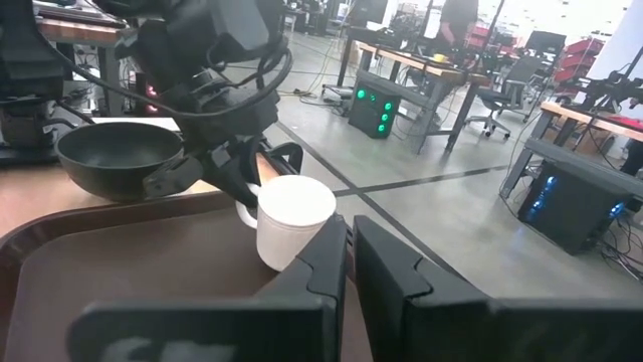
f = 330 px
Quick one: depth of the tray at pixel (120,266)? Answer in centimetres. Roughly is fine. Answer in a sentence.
The tray at pixel (120,266) appears at a camera distance of 35 centimetres.
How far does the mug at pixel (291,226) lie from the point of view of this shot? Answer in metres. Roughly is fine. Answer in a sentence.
The camera sees the mug at pixel (291,226) at a depth of 0.34 metres.
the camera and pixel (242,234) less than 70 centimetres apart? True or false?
true
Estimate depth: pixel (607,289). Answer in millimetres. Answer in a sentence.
Pixel (607,289) has a depth from the camera of 1845 millimetres.
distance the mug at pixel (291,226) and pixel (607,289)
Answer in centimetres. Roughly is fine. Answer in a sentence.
From the mug at pixel (291,226) to pixel (607,289) it is 232 centimetres.
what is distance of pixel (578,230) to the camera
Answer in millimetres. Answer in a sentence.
From where the picture was taken, pixel (578,230) is about 2070 millimetres away.
